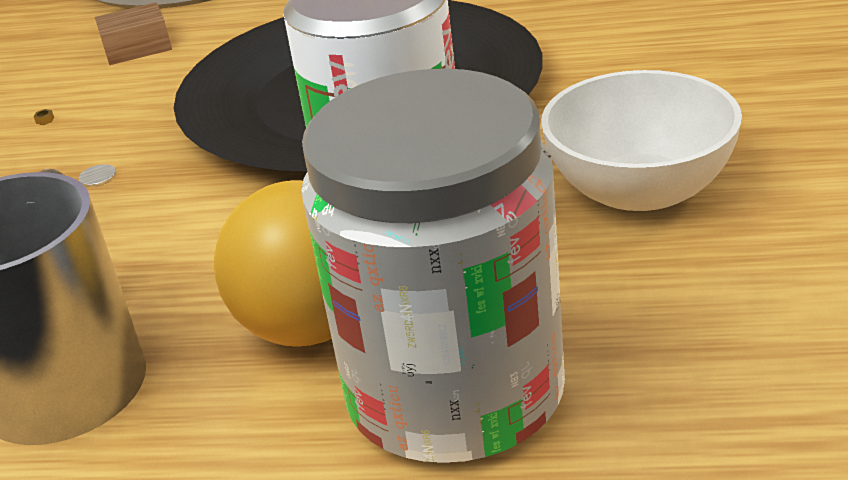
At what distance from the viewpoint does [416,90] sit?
37.9 centimetres

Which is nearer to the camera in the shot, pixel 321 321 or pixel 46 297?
pixel 46 297

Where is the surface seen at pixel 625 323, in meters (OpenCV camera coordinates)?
(0.081, 0.034, 0.451)

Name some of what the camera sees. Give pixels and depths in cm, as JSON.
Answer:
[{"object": "block", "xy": [133, 33], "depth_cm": 70.8}, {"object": "mug", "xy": [59, 315], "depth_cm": 40.6}]

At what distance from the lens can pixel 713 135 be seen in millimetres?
524

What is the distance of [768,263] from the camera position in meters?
0.472

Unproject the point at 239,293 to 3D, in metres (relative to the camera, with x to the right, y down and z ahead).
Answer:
(-0.071, 0.020, 0.429)

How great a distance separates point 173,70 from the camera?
696 mm

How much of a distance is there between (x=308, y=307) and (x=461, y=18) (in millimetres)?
309

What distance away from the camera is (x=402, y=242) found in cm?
34.0

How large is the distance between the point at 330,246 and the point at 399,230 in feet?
0.091

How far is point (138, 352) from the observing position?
45.4 centimetres

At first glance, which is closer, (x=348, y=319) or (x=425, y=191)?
(x=425, y=191)

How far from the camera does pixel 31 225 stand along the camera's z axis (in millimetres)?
451

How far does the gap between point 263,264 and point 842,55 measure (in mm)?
365

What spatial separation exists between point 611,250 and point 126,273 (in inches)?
8.76

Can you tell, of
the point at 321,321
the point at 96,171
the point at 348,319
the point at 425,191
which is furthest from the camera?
the point at 96,171

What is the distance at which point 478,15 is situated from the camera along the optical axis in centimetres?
67.9
